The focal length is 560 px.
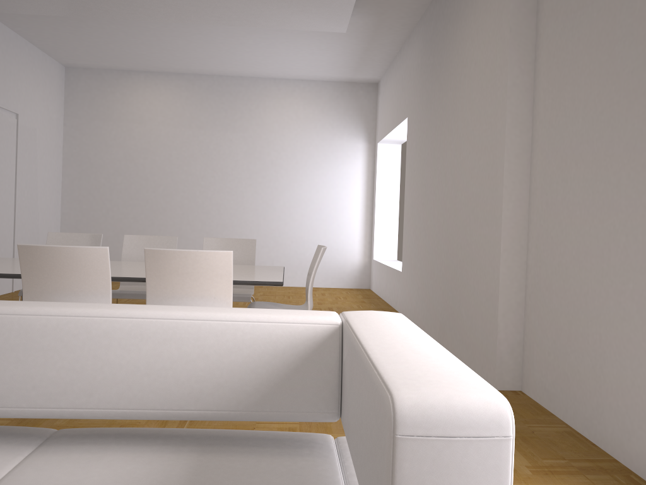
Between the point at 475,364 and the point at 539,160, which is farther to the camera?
the point at 475,364

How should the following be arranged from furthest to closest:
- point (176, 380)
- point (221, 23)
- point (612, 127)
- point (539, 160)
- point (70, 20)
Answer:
point (70, 20) > point (221, 23) > point (539, 160) > point (612, 127) > point (176, 380)

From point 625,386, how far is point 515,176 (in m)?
1.59

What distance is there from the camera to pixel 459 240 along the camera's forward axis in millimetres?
4713

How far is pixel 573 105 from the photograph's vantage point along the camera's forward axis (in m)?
3.25

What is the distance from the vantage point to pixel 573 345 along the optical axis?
3.16 meters

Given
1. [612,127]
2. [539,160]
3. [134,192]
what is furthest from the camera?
[134,192]

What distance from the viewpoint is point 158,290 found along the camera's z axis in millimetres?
3067

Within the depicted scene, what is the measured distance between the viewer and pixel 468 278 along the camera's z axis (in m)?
4.45

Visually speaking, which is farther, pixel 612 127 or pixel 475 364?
pixel 475 364

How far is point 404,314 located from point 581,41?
4197 mm

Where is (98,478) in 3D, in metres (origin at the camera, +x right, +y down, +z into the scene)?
(-0.48, 0.53, 1.21)

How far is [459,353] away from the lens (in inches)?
181

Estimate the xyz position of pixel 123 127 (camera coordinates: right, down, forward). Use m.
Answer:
(-3.30, -1.70, 9.26)

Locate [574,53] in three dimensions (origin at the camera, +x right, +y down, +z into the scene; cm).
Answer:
(147, -103, 326)

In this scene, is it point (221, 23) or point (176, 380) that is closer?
point (176, 380)

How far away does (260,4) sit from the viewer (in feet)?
19.0

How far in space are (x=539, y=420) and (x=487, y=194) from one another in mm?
1605

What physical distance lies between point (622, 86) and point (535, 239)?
119cm

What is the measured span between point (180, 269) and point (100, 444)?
1.67 metres

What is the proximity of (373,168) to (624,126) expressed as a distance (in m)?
6.84

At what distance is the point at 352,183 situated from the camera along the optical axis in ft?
31.2

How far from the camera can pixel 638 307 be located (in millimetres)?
2584
